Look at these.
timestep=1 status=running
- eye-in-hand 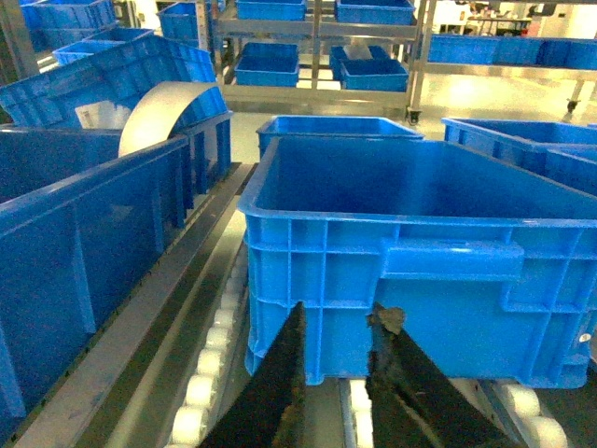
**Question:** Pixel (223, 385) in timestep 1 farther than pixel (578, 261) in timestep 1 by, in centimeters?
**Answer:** 7.1 centimetres

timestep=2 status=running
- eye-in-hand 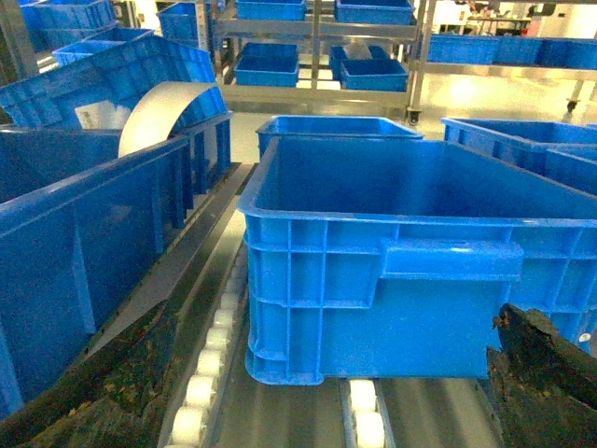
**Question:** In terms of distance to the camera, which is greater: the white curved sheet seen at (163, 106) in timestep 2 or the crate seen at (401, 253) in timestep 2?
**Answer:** the white curved sheet

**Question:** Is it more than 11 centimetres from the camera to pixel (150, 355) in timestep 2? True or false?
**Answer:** false

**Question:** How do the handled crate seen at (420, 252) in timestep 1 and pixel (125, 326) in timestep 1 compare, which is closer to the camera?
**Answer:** the handled crate seen at (420, 252) in timestep 1

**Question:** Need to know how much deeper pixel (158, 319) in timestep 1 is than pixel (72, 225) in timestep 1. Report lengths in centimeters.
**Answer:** 6.5 centimetres

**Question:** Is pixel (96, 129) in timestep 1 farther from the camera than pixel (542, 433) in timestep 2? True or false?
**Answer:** true

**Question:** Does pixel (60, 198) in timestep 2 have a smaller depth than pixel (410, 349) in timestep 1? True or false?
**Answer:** false

